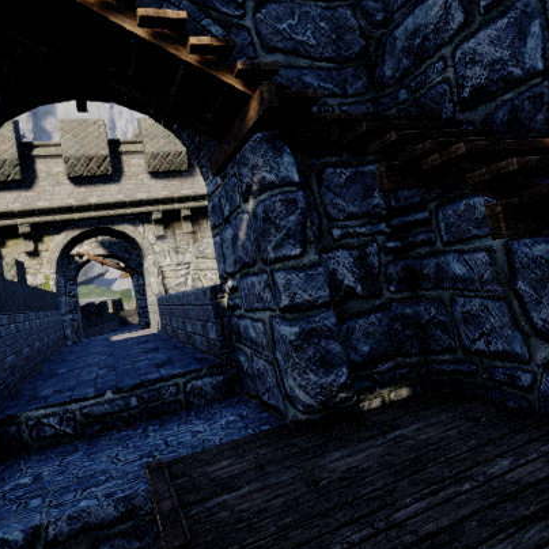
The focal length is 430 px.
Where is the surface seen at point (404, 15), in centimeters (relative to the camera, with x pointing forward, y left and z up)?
(410, -128, 256)

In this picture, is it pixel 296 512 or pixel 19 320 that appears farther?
pixel 19 320

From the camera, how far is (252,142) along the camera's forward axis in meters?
4.07

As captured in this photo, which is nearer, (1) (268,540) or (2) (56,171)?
(1) (268,540)

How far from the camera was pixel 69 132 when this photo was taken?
13.7m

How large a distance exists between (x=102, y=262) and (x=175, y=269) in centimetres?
728

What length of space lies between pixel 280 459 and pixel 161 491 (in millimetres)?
924

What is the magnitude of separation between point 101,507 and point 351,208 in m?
3.40

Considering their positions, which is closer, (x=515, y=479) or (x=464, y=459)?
(x=515, y=479)

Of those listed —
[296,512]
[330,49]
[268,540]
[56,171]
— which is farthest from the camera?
[56,171]

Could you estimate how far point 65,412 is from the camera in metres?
5.16

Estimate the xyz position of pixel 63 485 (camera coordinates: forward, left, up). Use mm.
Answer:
(3972, 1829, -1821)

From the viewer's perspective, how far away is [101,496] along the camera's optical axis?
11.9ft

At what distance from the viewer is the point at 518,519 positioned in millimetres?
2293

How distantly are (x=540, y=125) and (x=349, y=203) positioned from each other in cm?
186

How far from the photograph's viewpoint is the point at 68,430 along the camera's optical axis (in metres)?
5.17

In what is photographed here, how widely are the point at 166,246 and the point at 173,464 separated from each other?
12.2m

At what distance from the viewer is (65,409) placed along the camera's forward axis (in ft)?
16.9

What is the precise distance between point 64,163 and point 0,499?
11948 millimetres

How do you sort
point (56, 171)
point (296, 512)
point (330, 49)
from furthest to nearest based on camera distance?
point (56, 171) → point (330, 49) → point (296, 512)

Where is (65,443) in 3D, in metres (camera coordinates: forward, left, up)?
(5.15, 2.35, -1.90)

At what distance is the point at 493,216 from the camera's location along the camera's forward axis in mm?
2272

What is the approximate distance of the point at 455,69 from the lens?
365cm
